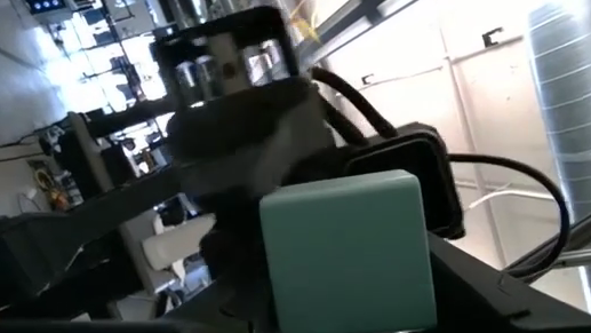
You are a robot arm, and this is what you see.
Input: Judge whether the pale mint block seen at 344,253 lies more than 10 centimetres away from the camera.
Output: No
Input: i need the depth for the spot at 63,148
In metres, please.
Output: About 0.865 metres.
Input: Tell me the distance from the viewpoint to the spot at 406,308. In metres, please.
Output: Estimated at 0.073 metres.
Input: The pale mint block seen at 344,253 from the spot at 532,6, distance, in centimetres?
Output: Somewhere around 160.3 centimetres.
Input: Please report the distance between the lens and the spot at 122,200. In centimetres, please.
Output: 45.6 centimetres.
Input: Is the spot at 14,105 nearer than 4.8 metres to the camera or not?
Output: Yes
